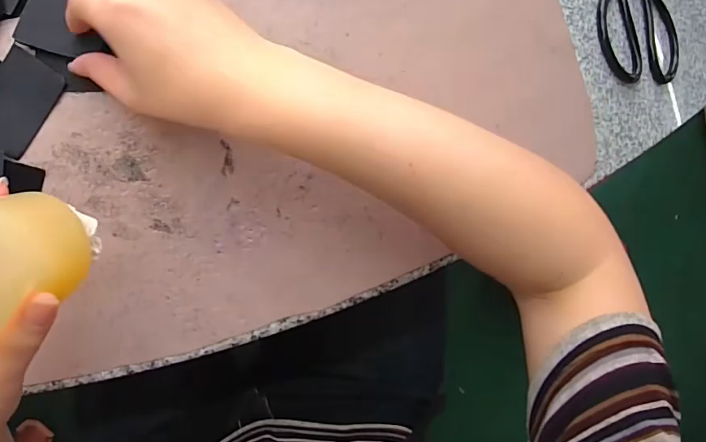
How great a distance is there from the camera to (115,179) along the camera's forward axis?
293mm

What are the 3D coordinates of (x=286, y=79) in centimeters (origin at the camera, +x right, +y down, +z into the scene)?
(-3.2, -7.0, 23.8)

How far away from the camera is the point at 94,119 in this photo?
0.285 m

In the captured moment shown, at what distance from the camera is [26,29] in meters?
0.259

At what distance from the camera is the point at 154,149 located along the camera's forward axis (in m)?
0.298

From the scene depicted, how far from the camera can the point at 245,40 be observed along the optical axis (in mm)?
240

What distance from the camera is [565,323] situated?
0.266 meters

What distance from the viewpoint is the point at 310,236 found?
1.084ft

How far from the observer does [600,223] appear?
0.912 feet

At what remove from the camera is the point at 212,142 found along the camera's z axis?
0.308m
